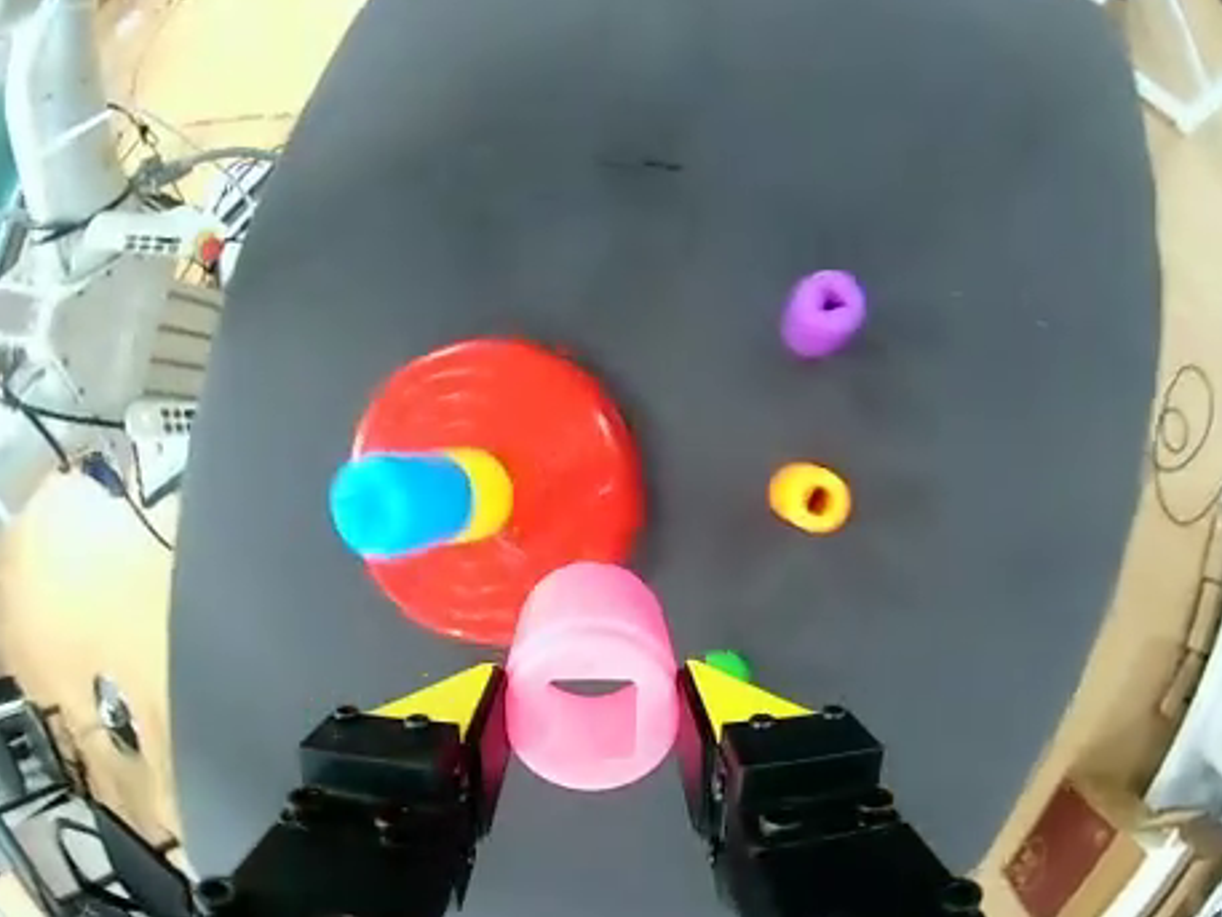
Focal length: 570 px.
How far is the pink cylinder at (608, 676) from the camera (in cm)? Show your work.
True size ~ 3.4 cm
Edge pixels: (509, 676), (675, 676)
Apparent size = 675 - 509 = 166 px
Distance = focal length * true size / apparent size = 570 * 3.4 / 166 = 11.7 cm
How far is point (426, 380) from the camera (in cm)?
30.1
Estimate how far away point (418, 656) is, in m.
0.336
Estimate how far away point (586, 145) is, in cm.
31.1
